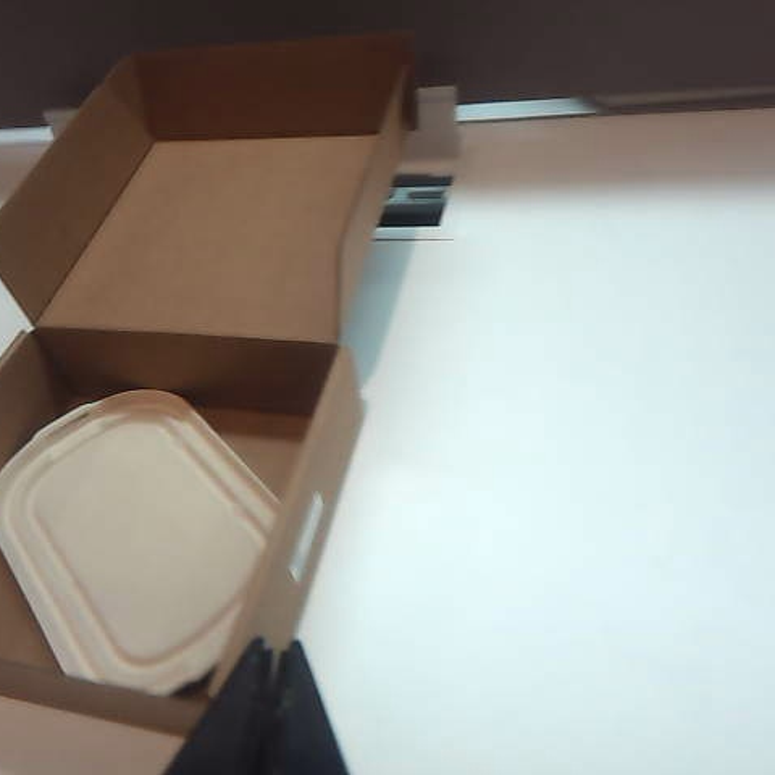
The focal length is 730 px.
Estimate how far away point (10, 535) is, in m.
0.397
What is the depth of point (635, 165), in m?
0.530
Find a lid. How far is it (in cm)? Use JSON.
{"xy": [129, 535], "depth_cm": 38.7}
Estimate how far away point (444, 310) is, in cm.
46.9
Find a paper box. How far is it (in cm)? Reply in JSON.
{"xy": [323, 486], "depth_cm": 35.9}
